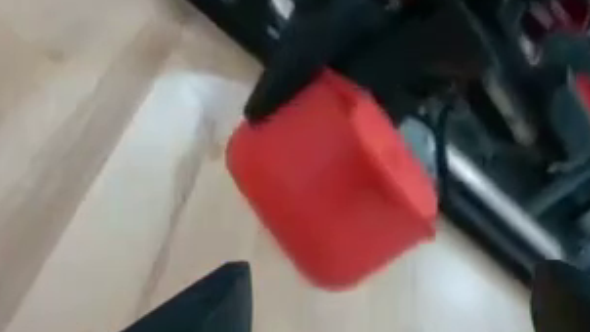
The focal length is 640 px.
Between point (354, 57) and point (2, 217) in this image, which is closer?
point (354, 57)

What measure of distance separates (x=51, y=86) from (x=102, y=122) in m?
0.029

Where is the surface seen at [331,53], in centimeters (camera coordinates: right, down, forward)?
(1.2, -3.6, 20.5)

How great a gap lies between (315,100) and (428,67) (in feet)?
0.141

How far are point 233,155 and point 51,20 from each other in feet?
0.647

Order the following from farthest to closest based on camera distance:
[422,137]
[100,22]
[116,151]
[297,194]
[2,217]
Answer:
[422,137] → [100,22] → [116,151] → [2,217] → [297,194]

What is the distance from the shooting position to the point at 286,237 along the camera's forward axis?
20.0cm

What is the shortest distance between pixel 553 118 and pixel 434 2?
0.201 ft

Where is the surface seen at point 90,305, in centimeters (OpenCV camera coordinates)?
(-7.9, 5.5, 25.0)

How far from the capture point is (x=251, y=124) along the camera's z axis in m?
0.208

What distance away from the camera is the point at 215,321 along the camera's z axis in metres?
0.083

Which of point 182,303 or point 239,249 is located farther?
point 239,249

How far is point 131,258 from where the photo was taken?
0.281 metres

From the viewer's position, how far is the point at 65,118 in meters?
0.310

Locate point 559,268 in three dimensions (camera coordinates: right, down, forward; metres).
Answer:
(0.042, 0.016, 0.097)

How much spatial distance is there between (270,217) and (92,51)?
0.208 m

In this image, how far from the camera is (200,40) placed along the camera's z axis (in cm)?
46.7

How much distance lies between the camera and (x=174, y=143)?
359mm

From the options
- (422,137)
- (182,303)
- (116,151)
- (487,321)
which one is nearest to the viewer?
(182,303)

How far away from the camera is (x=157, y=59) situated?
0.404 meters

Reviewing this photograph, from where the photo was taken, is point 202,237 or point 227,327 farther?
point 202,237

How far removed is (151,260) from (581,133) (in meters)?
0.188

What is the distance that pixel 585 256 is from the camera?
373.5cm
